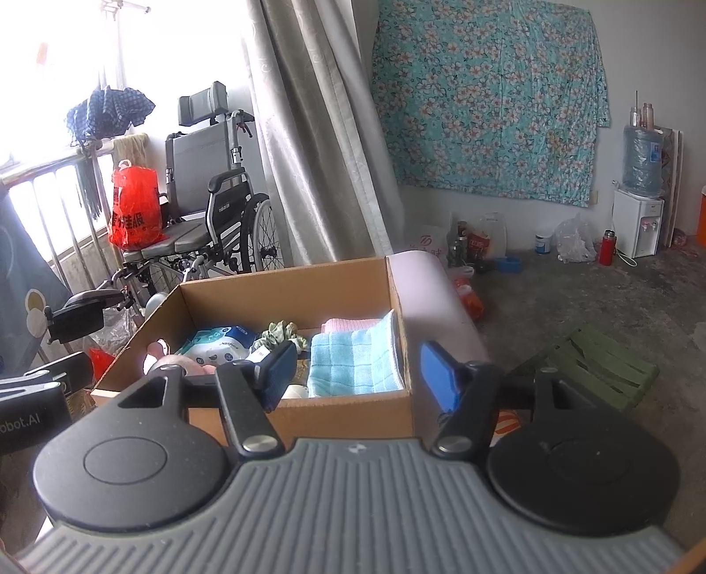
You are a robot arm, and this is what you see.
Is pixel (x=598, y=130) less than 310 cm out from the lens? Reply YES or NO.
YES
Between pixel (x=454, y=307) and pixel (x=603, y=304), what's the distance (cm)? Just the number.
111.5
Can you see a blue towel? Reply YES or NO.
YES
